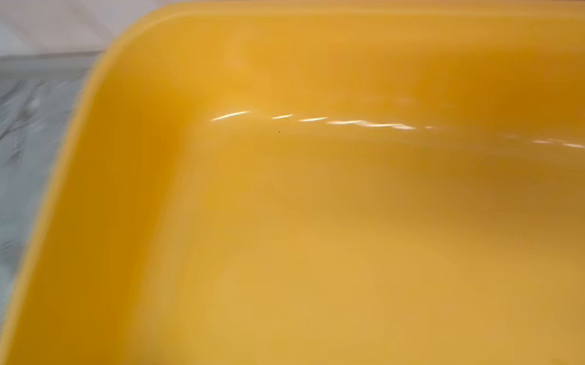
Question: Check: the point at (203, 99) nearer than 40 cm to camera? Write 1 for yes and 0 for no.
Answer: 1

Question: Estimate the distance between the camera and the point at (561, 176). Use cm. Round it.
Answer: 18 cm

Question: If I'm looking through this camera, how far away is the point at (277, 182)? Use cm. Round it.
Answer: 25 cm

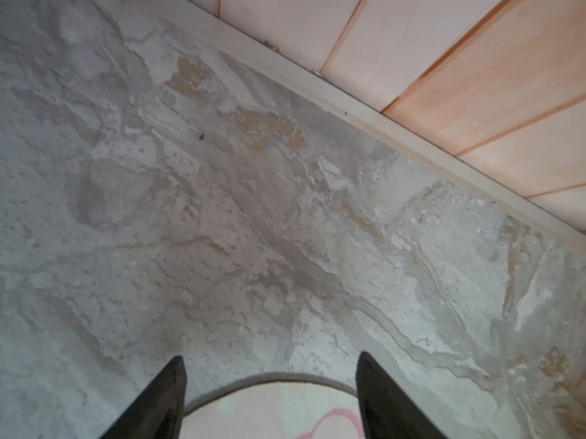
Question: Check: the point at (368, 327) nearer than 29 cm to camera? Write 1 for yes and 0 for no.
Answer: 1

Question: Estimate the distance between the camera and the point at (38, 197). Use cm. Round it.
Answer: 9 cm

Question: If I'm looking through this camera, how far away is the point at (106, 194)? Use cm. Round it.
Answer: 10 cm

